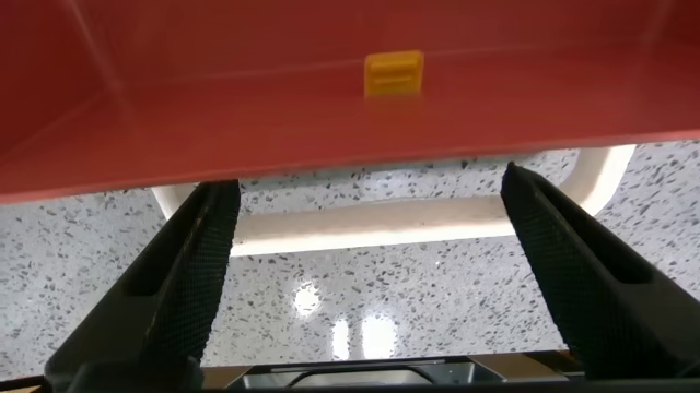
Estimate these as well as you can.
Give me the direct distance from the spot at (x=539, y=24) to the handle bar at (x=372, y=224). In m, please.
0.086
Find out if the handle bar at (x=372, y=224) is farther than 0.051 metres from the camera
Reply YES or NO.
YES
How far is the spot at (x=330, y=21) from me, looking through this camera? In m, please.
0.114
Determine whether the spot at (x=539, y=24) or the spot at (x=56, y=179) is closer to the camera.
spot at (x=56, y=179)
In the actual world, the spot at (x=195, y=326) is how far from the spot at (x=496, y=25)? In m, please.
0.125
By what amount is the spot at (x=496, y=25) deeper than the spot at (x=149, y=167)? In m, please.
0.041
